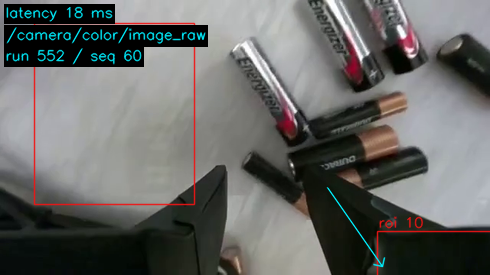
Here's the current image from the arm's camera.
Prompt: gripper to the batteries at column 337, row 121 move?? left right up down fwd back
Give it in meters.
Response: right: 0.032 metres, up: 0.023 metres and forward: 0.014 metres

